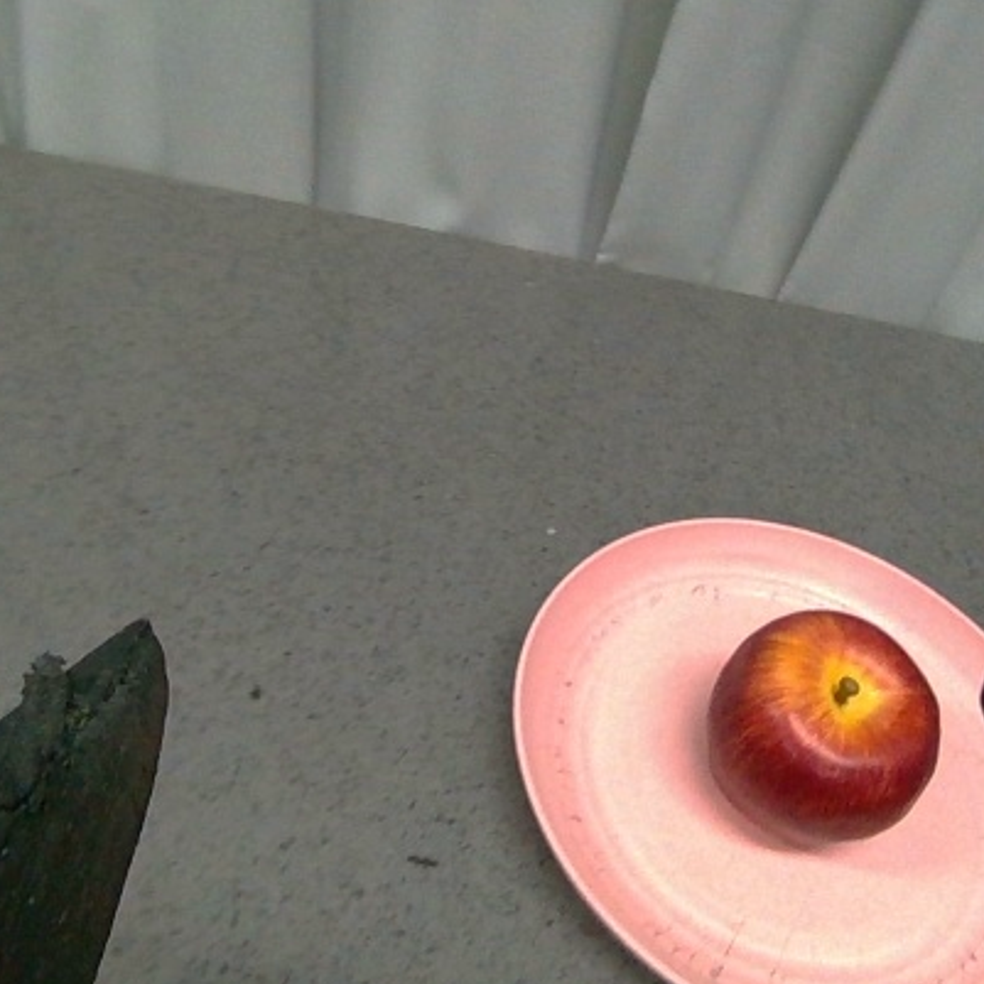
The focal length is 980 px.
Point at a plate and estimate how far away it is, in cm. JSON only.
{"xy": [899, 941], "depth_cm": 34.8}
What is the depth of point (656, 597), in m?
0.438
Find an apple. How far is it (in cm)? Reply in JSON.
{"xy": [823, 725], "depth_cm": 33.0}
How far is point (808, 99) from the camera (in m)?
0.582
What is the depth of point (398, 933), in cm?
33.2
